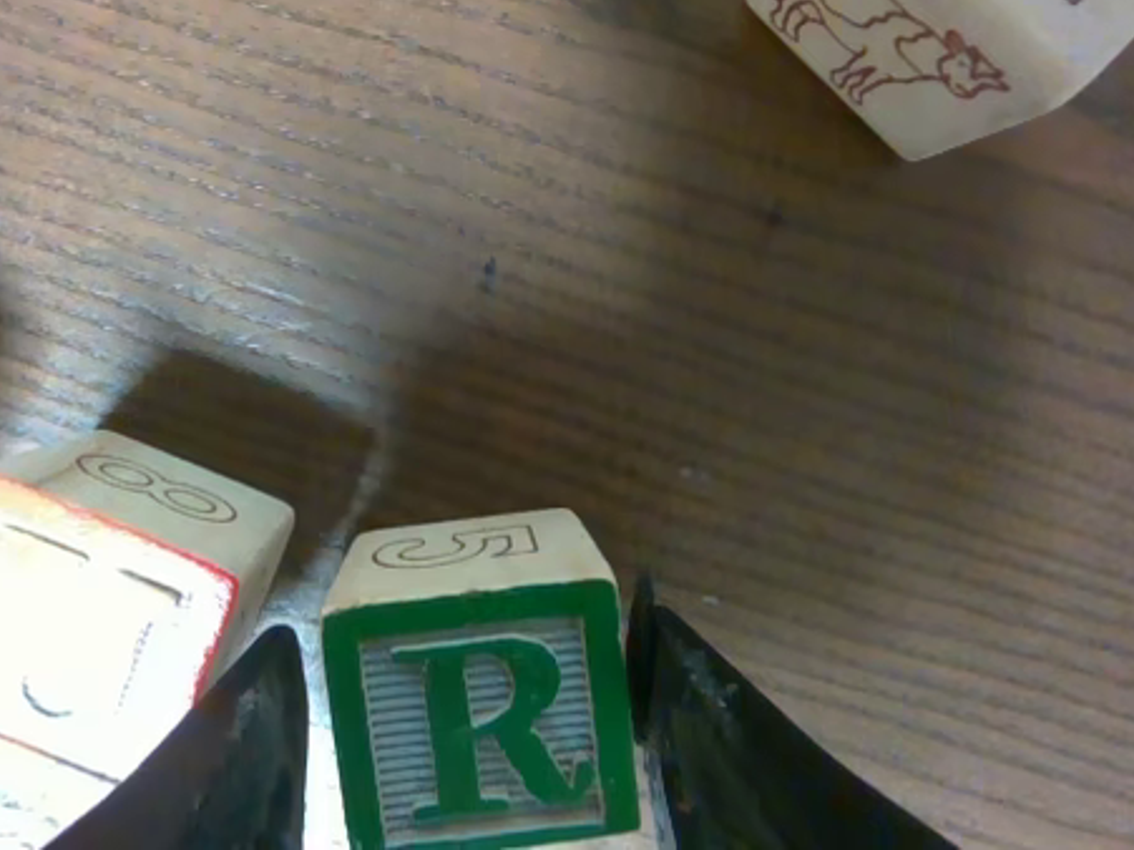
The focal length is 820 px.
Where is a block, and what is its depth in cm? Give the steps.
Location: (473, 612)
Edges: (331, 698), (621, 669)
Span in pixels = √((621 - 331)² + (698 - 669)²) = 291 px
Physical span ≈ 2.9 cm
Distance from the camera = focal length × physical span / span in pixels = 820 × 2.9 / 291 = 8.2 cm
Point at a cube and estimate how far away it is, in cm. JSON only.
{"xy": [104, 562], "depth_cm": 8.0}
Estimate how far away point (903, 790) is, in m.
0.114
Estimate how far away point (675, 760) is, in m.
0.081
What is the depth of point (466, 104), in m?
0.106
